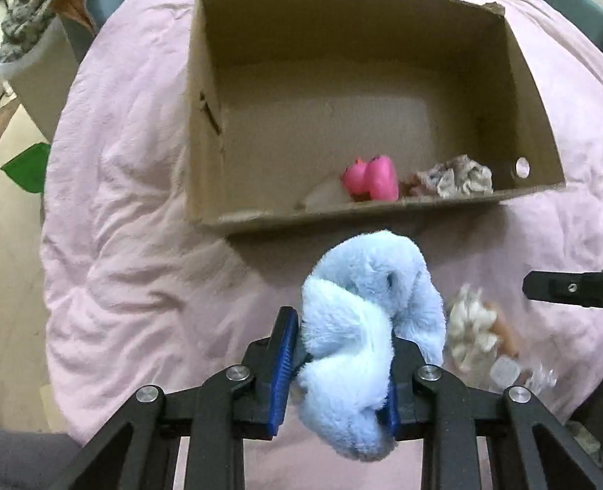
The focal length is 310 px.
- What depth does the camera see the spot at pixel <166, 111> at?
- It's roughly 0.303 m from the lens.
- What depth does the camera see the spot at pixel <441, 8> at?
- It's roughly 0.189 m from the lens.
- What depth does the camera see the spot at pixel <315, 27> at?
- It's roughly 0.223 m from the lens.
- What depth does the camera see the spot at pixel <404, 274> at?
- It's roughly 0.096 m from the lens.
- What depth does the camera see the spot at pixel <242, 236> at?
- It's roughly 0.238 m from the lens.
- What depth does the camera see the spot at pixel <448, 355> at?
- It's roughly 0.195 m from the lens.
